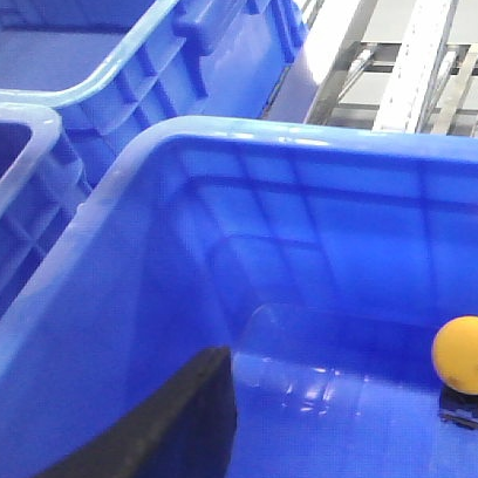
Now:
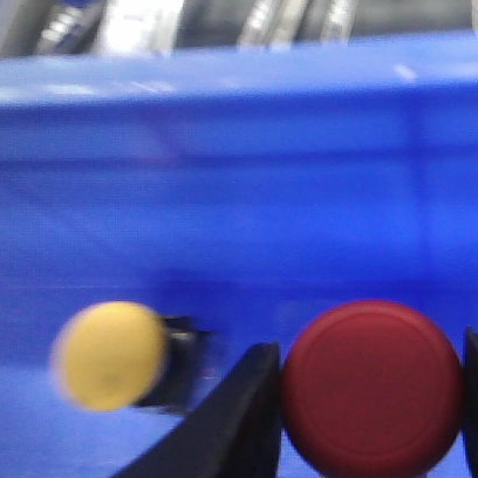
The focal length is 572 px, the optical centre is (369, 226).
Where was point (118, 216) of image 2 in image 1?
out of view
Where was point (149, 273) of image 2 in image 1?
[454, 309]
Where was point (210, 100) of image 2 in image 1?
out of view
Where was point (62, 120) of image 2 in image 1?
out of view
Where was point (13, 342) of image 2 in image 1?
[327, 348]
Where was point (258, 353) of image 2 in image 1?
on the gripper
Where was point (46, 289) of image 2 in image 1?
[357, 312]
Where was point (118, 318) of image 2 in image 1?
out of view
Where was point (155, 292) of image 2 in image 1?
hidden
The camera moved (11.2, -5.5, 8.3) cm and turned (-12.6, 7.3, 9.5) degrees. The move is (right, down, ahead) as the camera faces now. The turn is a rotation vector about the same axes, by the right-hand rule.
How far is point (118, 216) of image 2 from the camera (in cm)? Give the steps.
Match in image 1: out of view, so can't triangulate
Depth ~ 21.1 cm
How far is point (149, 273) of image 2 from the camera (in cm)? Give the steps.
Match in image 1: (454, 309)
Lens distortion: small
Corrected for the turn = (454, 309) rotated by (12.6, -7.3, -9.5) degrees = (382, 174)
Parallax in x = 382 - 149 = 233 px
Pixels from centre = 382 - 369 = 13 px
Depth = (focal length * move right - pixels from centre * move ahead) / parallax = (572 * 11.2 - 13 * 8.3) / 233 = (6406.4 - 107.9) / 233 = 6298.5 / 233 = 27.0 cm
